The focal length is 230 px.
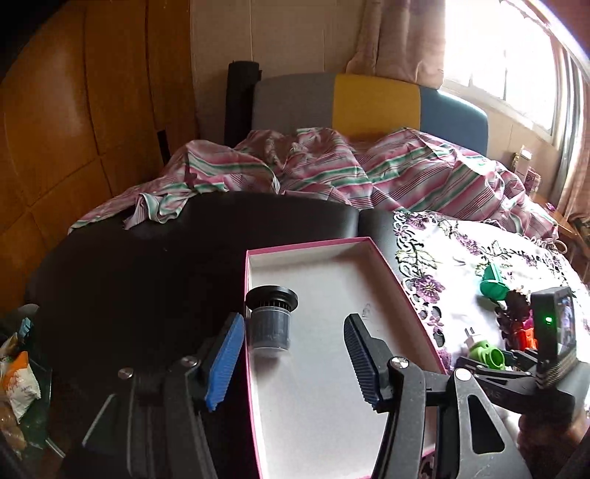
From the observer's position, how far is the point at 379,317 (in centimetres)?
26.4

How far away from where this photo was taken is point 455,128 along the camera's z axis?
680 mm

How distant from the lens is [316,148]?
0.736 meters

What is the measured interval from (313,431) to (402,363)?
0.158 m

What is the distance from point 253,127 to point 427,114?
794mm

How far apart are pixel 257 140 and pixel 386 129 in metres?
0.555

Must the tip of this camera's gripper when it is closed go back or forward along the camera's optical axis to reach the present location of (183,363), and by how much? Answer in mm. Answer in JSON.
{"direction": "back", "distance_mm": 60}

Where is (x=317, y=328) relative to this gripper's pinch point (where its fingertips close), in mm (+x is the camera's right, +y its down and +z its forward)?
(29, 48, 126)

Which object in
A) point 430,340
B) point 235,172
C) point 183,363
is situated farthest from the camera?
point 235,172

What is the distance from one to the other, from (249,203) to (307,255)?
243 mm

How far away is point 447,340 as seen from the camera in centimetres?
23.1

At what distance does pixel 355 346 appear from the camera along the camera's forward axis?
0.094 m

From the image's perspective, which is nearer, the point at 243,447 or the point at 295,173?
the point at 243,447

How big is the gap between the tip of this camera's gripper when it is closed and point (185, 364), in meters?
0.072

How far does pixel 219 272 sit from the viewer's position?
1.126 ft

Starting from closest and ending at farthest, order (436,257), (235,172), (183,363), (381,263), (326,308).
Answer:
(183,363), (326,308), (381,263), (436,257), (235,172)

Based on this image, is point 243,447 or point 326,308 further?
point 326,308

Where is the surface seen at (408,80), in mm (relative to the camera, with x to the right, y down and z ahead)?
(517, -796, 683)

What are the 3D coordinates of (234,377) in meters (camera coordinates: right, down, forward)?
(-0.065, 0.131, 0.220)

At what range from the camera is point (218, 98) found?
3.567 feet

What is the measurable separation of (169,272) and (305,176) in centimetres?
46.5

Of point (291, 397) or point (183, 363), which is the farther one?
point (291, 397)

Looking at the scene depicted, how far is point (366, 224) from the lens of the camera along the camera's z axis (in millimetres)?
433

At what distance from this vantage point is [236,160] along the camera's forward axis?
2.036ft

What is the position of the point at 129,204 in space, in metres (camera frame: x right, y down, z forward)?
(-0.497, -0.164, 0.544)

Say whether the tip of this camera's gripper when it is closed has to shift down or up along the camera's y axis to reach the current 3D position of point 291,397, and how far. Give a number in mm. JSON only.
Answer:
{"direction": "down", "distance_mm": 105}

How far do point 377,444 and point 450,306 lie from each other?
22.1 cm
